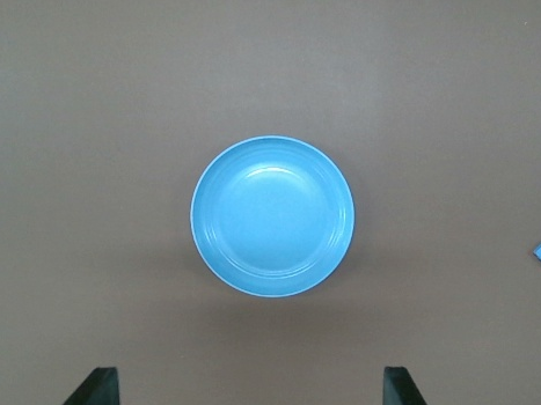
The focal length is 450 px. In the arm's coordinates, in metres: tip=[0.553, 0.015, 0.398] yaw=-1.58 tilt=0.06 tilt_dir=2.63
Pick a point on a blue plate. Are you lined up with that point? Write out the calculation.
Blue plate: pixel (272, 207)
Going straight down, the gripper lands at: (281, 213)
Gap right in the picture ≈ -0.011 m
Gap up in the picture ≈ 0.007 m
Picture right, in the arm's axes = (cos(yaw), sin(yaw)) = (cos(-1.58), sin(-1.58)) = (-0.009, -1.000)
Picture up, in the arm's axes = (-sin(yaw), cos(yaw)) = (1.000, -0.009)
Move = gap right × picture right + gap up × picture up = -0.011 × (-0.009, -1.000) + 0.007 × (1.000, -0.009) = (0.007, 0.011) m
Target = tip + move = (0.553, 0.015) + (0.007, 0.011) = (0.560, 0.026) m
Distance to move = √(0.007² + 0.011²) = 0.013 m
Lined up (within 0.02 m)? 0.013 < 0.02, so yes
